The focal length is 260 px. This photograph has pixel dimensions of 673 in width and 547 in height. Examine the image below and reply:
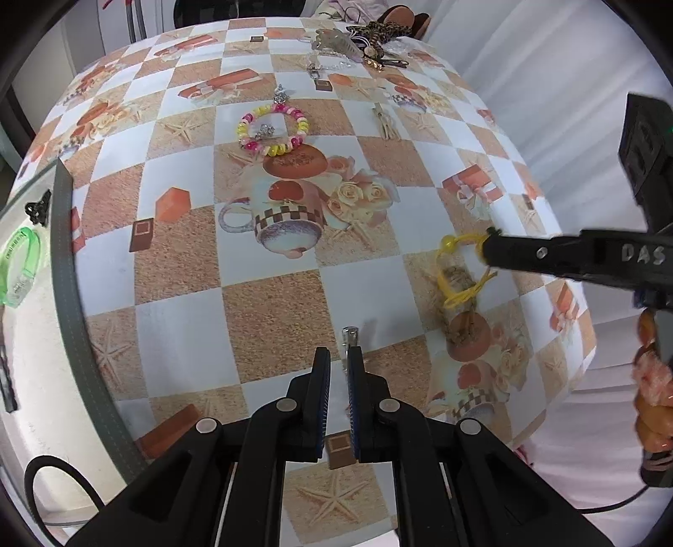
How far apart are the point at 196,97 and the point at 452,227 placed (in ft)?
0.966

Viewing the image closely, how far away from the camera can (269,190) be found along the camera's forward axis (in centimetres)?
18.0

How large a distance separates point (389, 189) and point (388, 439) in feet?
0.642

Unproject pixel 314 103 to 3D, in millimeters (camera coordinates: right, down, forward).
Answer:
(-26, -191, 220)

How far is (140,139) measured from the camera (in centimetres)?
16.1

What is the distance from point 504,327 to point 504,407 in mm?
74

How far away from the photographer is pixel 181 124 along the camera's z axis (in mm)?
176

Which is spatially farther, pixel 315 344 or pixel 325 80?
pixel 325 80

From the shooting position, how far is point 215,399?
135mm

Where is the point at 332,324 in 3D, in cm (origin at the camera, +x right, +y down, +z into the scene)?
(-0.4, 2.4, 16.7)

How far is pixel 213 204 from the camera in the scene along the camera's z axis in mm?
166

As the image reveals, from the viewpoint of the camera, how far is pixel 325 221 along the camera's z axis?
0.607ft

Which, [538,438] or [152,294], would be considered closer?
[152,294]

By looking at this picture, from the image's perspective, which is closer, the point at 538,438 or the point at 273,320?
the point at 273,320

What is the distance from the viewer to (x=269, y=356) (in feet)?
0.498

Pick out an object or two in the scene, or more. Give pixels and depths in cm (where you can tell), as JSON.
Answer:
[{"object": "green bangle", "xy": [18, 269]}, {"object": "checked tablecloth", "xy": [273, 303], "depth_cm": 16.1}, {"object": "silver clip", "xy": [350, 337], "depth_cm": 16.3}, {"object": "grey-rimmed tray", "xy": [67, 273]}, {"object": "pale hair clip", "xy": [384, 122], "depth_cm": 23.7}]

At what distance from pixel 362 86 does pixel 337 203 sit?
19.7 centimetres

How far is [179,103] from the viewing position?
0.181 metres
